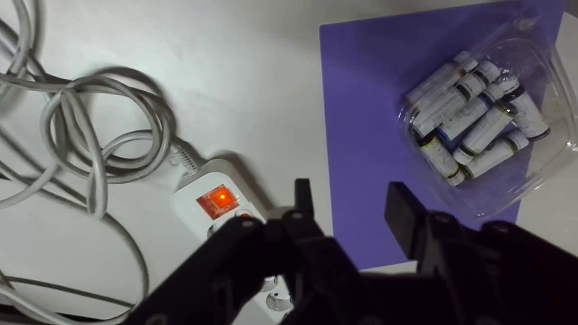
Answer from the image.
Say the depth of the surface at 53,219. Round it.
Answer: 39 cm
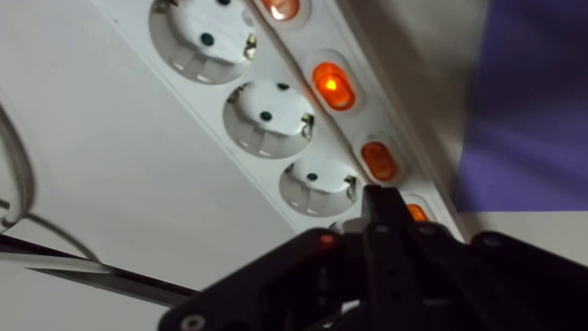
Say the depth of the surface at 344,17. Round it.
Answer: 15 cm
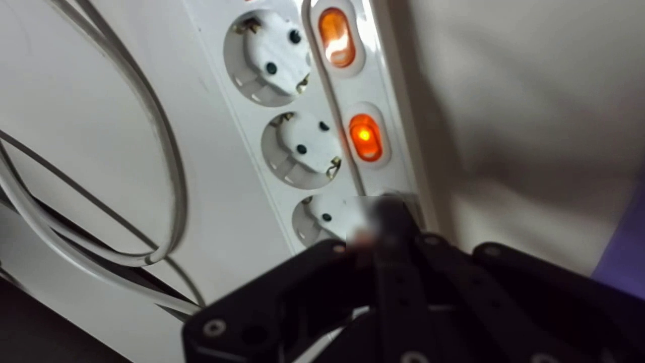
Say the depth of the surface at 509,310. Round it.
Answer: 9 cm
